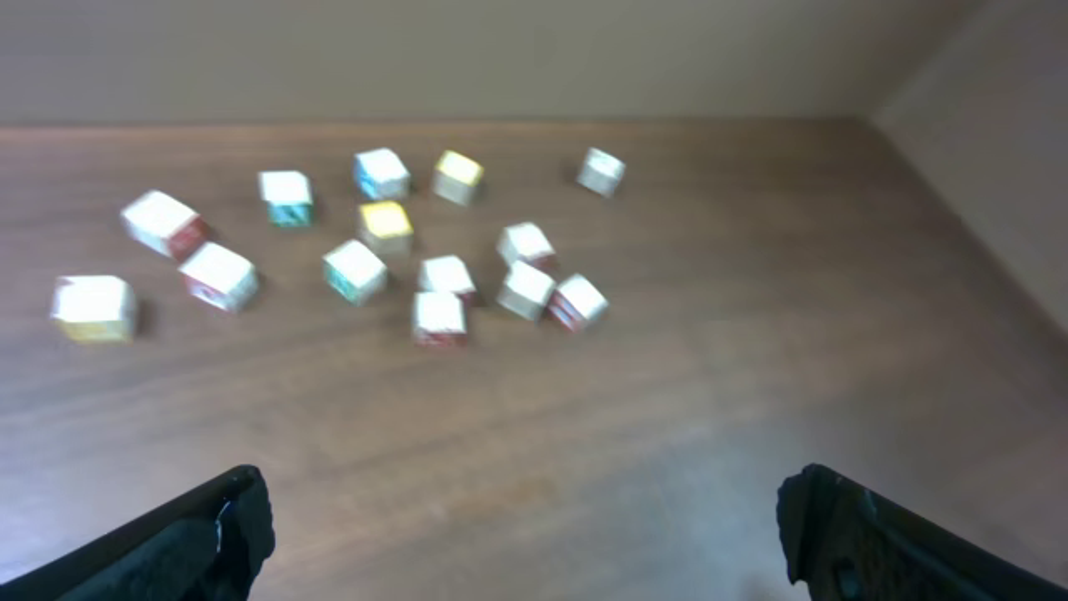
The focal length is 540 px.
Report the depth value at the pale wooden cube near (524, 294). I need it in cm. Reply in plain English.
The distance between the lens and the pale wooden cube near (524, 294) is 44.0 cm.
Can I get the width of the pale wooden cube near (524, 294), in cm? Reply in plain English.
The pale wooden cube near (524, 294) is approximately 3.8 cm in width.
